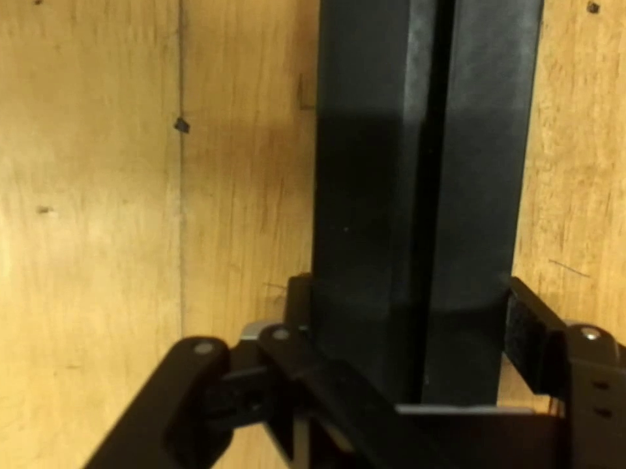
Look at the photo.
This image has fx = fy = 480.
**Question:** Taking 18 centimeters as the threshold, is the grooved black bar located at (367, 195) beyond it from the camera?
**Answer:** no

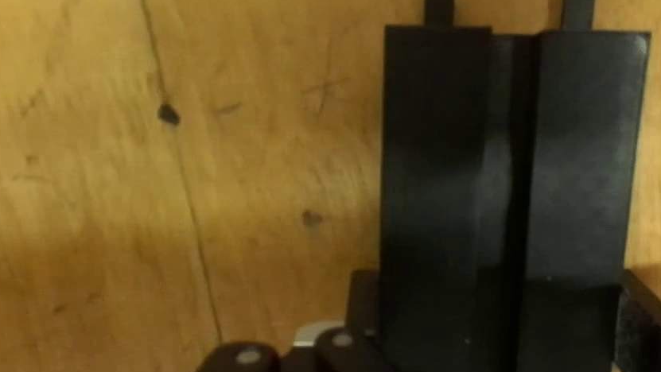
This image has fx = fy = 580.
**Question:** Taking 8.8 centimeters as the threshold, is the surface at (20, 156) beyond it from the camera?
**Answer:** yes

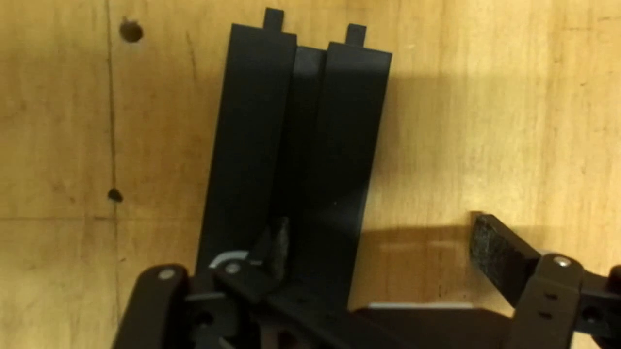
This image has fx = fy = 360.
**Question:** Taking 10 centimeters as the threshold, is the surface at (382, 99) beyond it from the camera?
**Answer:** yes

